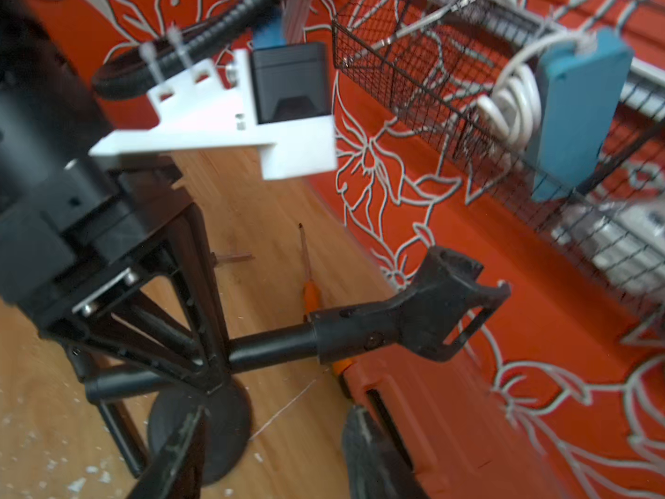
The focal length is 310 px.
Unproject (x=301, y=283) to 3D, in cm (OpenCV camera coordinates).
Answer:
(-5.7, 5.5, 53.9)

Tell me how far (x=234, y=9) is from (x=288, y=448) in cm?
39.6

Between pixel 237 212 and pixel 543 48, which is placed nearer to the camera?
pixel 543 48

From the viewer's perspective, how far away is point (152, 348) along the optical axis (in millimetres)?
129

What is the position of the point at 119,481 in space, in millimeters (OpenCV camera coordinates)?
(-208, 212, 277)

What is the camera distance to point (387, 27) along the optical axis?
555 mm

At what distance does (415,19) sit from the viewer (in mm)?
509

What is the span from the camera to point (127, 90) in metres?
0.113

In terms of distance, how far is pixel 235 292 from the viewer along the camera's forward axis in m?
0.468

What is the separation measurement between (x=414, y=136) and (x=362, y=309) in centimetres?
47.8

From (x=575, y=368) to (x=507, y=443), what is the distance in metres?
0.142

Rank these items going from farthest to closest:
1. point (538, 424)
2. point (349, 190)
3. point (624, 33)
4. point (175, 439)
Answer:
point (349, 190) → point (538, 424) → point (624, 33) → point (175, 439)

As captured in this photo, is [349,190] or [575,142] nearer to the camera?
[575,142]

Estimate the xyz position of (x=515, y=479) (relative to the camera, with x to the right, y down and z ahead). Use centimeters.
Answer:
(20.4, 24.7, 40.9)

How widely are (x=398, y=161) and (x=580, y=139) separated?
0.304 m

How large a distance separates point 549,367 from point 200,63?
573 mm

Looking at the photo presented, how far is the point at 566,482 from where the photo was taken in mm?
524

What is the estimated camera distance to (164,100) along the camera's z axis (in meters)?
0.115

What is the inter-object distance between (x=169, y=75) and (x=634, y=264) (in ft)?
1.151

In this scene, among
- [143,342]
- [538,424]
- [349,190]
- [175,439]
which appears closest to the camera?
[175,439]

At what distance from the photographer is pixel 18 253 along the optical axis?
7.7cm

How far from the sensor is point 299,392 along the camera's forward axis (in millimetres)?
416
